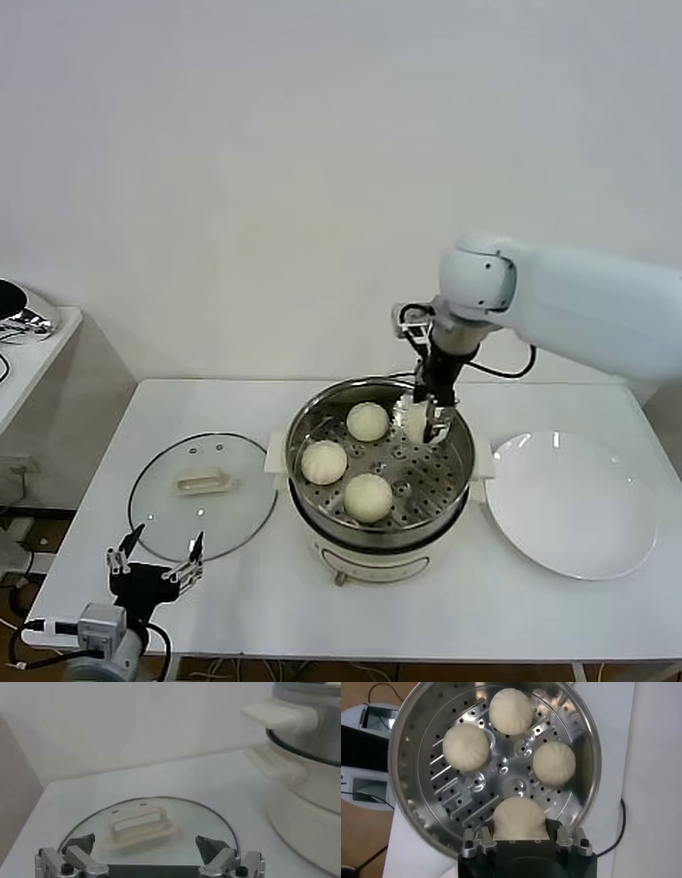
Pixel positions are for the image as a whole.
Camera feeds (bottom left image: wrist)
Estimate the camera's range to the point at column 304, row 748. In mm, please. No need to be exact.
About 298 mm.
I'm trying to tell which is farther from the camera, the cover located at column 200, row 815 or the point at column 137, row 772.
The point at column 137, row 772.
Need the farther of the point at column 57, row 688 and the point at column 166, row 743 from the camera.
The point at column 166, row 743.
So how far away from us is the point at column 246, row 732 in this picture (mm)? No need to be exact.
About 673 mm.
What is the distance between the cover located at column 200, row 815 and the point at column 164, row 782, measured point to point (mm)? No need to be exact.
About 143 mm.
